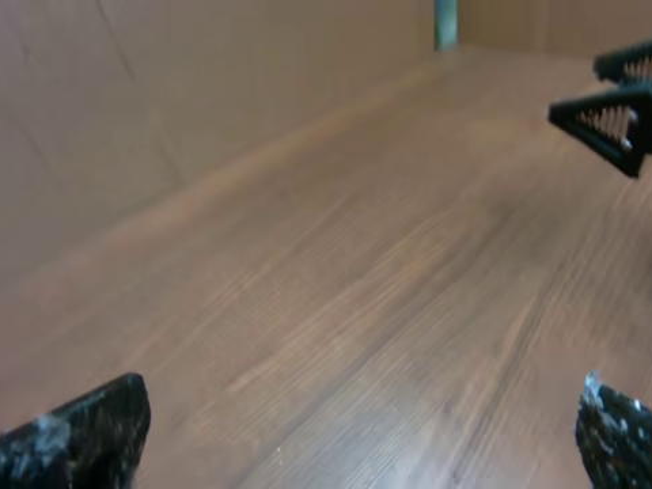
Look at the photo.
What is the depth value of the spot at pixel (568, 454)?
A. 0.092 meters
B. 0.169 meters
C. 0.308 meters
C
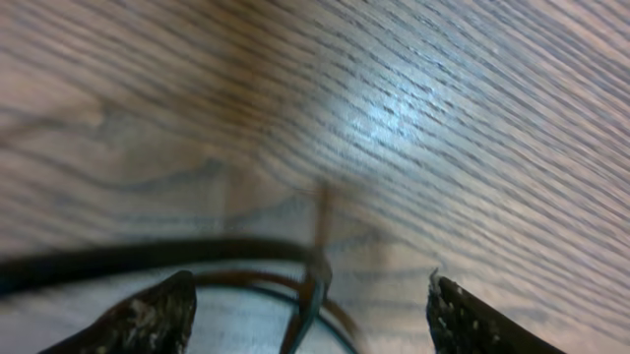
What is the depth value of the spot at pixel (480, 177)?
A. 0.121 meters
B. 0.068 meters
A
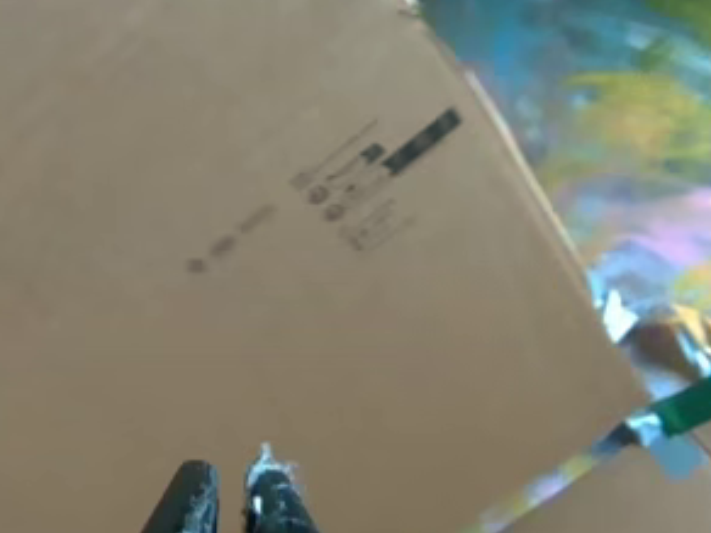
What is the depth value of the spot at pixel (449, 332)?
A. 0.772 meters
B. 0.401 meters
A
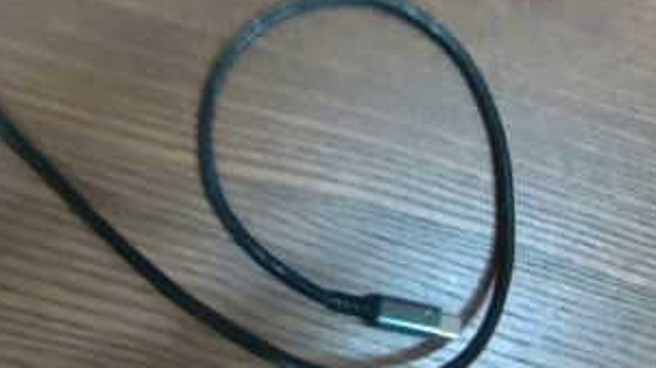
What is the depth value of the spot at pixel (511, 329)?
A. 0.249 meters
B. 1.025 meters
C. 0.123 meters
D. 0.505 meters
A
